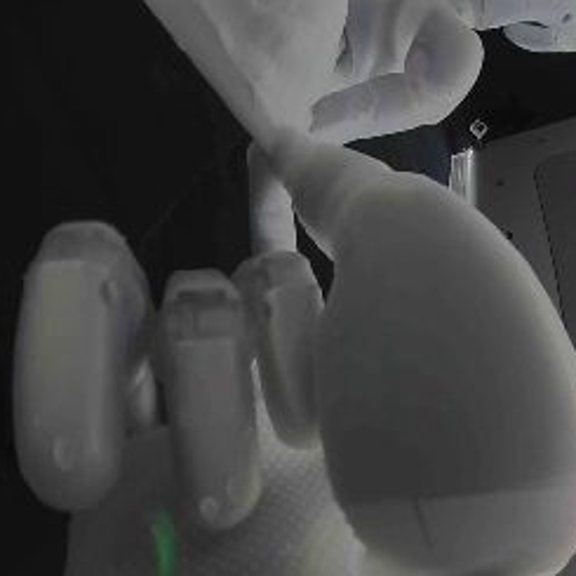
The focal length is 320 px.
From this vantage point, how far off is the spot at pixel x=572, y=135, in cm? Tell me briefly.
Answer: About 162 centimetres.
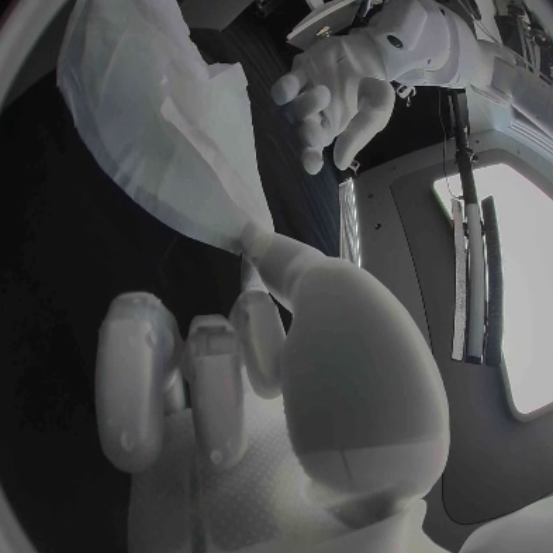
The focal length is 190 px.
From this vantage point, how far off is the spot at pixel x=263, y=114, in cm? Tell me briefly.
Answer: About 113 centimetres.
